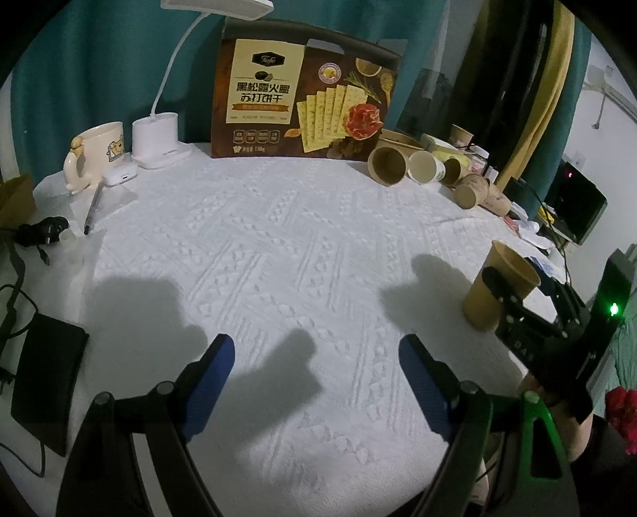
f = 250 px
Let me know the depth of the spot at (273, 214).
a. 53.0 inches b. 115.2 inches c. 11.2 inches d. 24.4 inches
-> c. 11.2 inches
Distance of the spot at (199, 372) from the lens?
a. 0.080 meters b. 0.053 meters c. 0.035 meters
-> a. 0.080 meters
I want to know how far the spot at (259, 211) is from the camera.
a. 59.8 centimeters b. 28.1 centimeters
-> b. 28.1 centimeters
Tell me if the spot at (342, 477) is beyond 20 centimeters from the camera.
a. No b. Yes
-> a. No
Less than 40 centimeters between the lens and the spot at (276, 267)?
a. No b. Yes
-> b. Yes
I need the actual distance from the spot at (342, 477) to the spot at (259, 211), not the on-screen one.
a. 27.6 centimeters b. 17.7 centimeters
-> a. 27.6 centimeters
